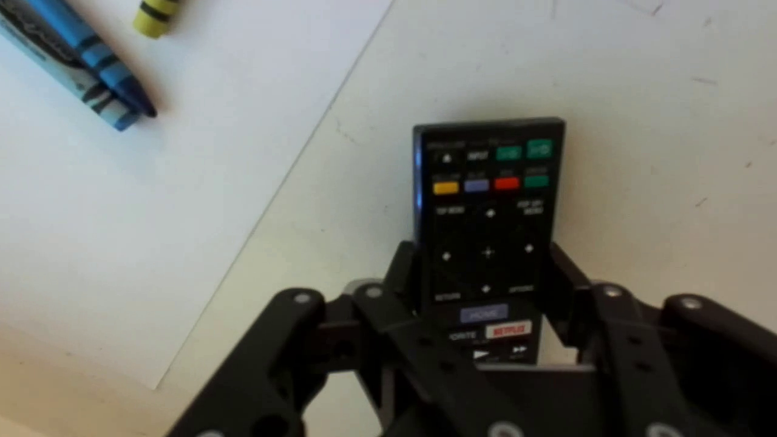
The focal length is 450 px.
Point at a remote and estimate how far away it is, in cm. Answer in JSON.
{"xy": [487, 170], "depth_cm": 13.5}
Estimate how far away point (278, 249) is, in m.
0.165
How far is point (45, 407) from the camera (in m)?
0.197
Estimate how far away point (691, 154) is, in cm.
15.0
